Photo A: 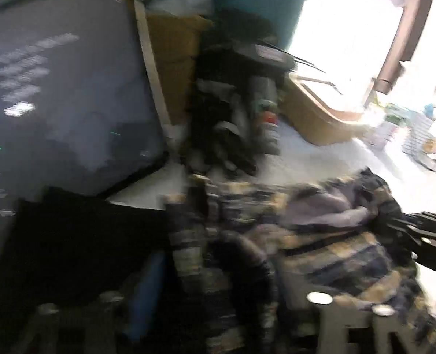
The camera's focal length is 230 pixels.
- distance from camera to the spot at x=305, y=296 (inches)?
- About 2.6 inches.
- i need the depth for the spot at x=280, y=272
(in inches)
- About 3.2 inches.
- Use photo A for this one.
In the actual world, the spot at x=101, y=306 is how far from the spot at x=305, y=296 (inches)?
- About 2.7 inches.
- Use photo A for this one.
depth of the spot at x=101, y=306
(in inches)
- About 2.3 inches.
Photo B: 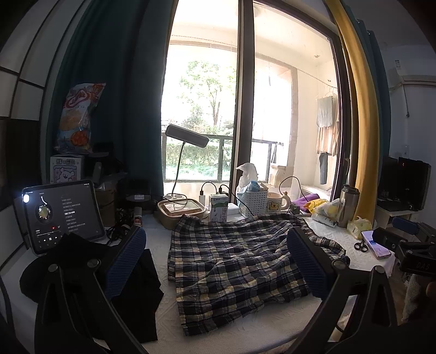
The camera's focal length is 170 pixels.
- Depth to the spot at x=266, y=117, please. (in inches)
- About 89.4 inches.
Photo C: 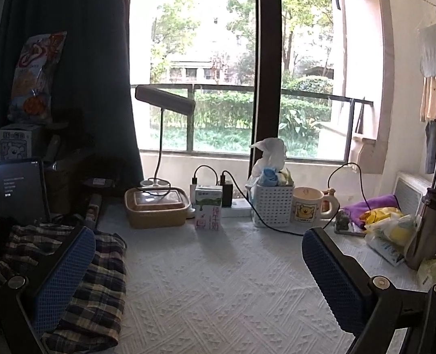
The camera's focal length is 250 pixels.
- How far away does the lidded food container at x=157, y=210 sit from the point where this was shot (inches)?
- About 22.9 inches.
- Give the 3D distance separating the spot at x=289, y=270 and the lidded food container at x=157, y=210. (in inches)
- About 13.0 inches.
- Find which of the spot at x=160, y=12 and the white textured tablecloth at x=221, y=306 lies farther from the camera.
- The spot at x=160, y=12.
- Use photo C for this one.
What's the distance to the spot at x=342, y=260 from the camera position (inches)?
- About 3.4 inches.
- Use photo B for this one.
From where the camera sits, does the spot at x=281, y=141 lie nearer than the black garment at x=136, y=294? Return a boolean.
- False
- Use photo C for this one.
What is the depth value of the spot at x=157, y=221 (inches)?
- About 23.3 inches.
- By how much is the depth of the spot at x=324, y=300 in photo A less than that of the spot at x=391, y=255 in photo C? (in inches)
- 15.0 inches.
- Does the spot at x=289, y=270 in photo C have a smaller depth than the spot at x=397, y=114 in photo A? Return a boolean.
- False
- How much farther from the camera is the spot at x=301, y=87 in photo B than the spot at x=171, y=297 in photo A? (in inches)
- 77.3 inches.
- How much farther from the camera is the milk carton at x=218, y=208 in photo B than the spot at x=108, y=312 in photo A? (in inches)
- 21.3 inches.
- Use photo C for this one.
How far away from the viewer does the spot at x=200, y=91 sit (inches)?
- About 81.3 inches.
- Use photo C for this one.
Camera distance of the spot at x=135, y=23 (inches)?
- About 70.1 inches.
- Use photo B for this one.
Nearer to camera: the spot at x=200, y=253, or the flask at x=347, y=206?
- The spot at x=200, y=253.
